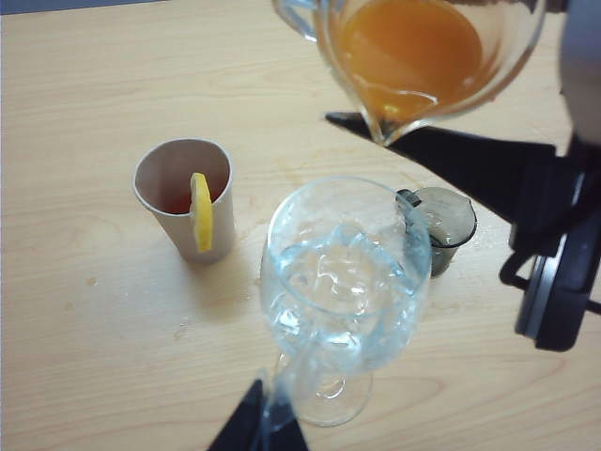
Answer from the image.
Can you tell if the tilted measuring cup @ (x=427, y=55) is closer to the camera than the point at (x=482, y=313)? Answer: yes
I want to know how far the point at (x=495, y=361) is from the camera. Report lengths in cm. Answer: 34.0 centimeters
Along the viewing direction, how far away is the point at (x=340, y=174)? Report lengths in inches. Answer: 17.3 inches
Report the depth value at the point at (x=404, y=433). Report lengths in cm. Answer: 31.0 centimeters
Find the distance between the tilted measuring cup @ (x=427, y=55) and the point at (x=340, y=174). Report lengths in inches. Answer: 12.3 inches
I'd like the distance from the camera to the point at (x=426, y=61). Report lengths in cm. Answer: 12.8 centimeters
